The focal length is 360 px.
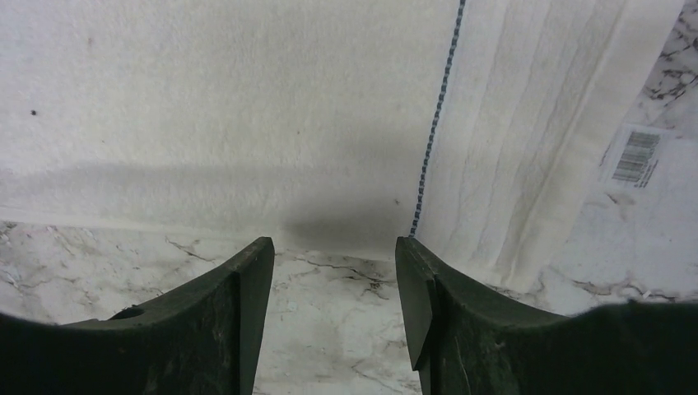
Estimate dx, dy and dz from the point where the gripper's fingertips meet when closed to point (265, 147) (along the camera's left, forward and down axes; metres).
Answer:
(0.036, 0.026, -0.044)

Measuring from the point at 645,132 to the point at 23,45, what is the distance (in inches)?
11.35

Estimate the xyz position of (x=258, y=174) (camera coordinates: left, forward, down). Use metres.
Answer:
(0.047, 0.182, -0.013)

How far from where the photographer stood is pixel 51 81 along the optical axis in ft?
0.57

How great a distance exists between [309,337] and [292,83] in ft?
0.50

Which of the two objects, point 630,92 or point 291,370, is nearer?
point 630,92

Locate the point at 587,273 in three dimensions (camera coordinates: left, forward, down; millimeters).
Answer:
(-124, 186, 39)

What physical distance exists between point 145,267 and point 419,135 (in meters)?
0.18

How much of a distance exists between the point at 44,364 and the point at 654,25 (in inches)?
8.06

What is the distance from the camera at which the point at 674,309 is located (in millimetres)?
34

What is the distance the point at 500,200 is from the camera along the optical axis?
17.5cm

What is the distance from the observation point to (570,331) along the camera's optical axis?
0.04 m

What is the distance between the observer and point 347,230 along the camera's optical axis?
0.622 ft

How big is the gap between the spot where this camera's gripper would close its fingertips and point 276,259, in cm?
6.5

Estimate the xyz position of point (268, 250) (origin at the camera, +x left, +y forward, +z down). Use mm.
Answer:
(32, 139, 20)

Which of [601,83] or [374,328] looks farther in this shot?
[374,328]

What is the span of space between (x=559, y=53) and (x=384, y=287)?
0.462ft

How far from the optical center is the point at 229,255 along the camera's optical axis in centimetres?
20.3

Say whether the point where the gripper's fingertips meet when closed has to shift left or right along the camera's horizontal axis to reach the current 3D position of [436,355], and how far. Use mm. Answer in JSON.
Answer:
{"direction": "right", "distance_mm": 28}

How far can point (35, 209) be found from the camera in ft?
0.67

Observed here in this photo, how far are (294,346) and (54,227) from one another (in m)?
0.16

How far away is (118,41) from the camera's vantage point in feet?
0.53

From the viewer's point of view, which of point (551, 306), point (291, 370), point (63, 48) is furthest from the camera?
point (291, 370)

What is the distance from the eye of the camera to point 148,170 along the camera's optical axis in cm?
18.7

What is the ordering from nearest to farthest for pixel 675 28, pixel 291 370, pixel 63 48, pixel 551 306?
1. pixel 675 28
2. pixel 63 48
3. pixel 551 306
4. pixel 291 370

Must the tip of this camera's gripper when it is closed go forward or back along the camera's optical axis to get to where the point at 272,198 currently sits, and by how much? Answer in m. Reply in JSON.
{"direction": "forward", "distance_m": 0.037}

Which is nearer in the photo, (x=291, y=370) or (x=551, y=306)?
(x=551, y=306)
